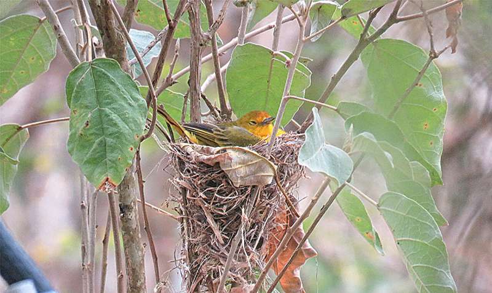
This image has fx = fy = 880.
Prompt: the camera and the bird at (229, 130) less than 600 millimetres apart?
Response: No.

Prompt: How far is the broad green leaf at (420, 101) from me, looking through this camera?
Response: ~680 millimetres.

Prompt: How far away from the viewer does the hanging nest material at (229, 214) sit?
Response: ~713 millimetres.

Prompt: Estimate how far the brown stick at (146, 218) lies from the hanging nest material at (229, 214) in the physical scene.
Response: ~67 millimetres.

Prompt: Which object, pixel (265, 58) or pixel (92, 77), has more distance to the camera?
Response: Pixel (265, 58).

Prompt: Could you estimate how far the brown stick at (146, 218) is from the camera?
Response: ~698 millimetres.

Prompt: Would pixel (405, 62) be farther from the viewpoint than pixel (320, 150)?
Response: Yes.

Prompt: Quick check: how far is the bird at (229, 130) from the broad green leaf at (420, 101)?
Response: ~265 millimetres.

